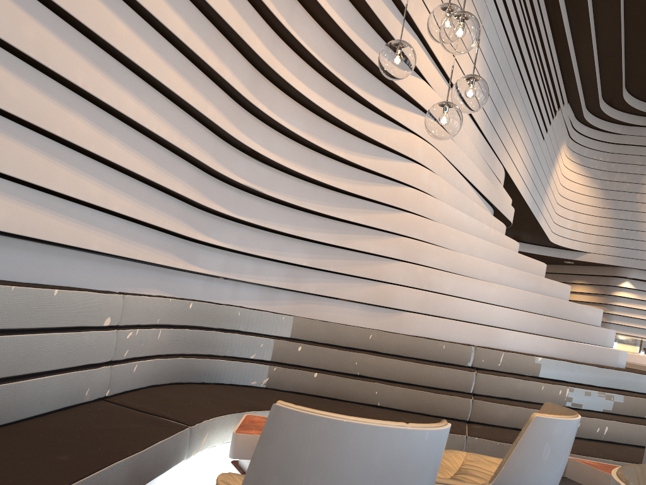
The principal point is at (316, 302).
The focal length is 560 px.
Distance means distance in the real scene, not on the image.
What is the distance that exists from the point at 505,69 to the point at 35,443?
17.9 ft

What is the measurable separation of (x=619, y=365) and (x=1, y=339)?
5085mm

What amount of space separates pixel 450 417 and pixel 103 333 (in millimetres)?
2438

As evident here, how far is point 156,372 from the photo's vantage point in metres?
3.24

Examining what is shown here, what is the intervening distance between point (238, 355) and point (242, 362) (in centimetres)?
5

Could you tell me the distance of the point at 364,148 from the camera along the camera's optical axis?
147 inches

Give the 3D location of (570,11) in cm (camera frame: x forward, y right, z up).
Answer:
(740, 338, 387)

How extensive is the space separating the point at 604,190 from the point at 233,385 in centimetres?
975

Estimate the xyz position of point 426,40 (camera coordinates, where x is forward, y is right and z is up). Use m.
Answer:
(3.73, 0.74, 1.76)

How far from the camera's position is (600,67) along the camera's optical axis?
909 cm

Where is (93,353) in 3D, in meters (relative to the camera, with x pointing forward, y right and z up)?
(2.58, -1.03, -0.23)

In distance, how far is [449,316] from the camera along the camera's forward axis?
14.3 feet

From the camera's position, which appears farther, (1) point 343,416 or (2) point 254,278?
(2) point 254,278

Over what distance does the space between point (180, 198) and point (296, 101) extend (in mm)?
923

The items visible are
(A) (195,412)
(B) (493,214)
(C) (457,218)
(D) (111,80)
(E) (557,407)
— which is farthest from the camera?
(B) (493,214)

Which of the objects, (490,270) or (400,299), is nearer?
(400,299)

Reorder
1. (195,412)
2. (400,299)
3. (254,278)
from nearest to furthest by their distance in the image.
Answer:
(195,412)
(254,278)
(400,299)

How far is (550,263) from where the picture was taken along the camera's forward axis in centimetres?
1196

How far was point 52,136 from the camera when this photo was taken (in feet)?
6.44

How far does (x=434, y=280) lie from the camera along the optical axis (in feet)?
14.0

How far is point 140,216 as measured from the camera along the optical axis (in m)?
2.58

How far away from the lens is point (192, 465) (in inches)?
115

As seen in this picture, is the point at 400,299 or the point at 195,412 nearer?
the point at 195,412
